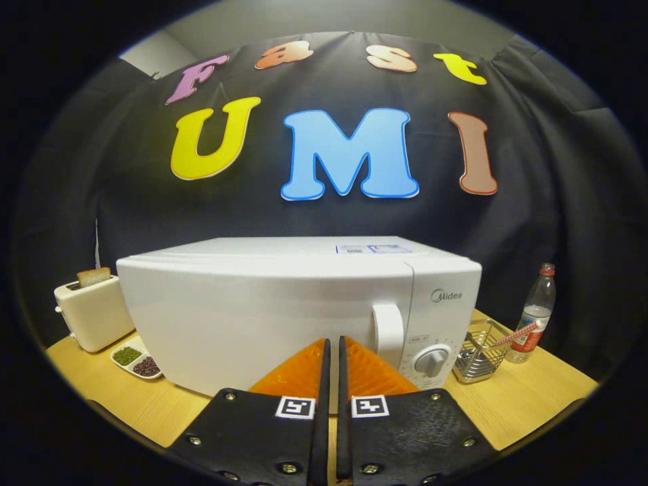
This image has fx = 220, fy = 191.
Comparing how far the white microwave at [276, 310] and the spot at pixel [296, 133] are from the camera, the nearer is the white microwave at [276, 310].
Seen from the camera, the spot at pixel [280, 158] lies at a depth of 52 cm.
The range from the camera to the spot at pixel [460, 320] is 16 cm.
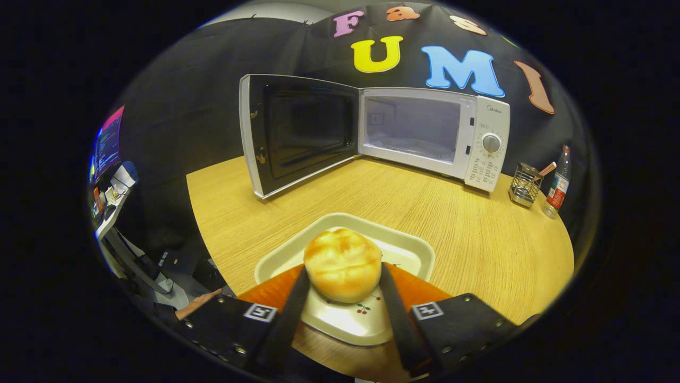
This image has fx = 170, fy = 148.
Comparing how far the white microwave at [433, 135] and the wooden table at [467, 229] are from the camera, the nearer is the wooden table.
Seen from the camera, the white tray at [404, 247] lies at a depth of 18 cm.
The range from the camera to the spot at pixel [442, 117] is 32 cm.
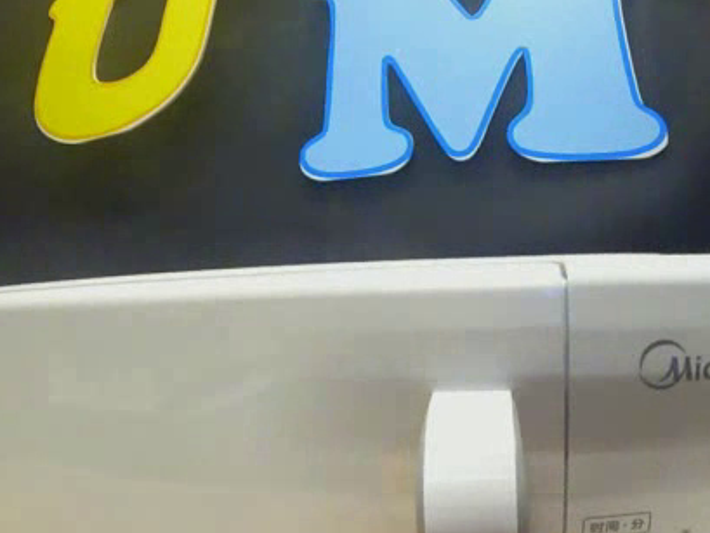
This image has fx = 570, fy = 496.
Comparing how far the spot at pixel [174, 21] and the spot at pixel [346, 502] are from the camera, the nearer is the spot at pixel [346, 502].
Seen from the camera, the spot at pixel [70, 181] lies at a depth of 60 cm.
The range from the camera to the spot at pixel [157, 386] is 15 cm.
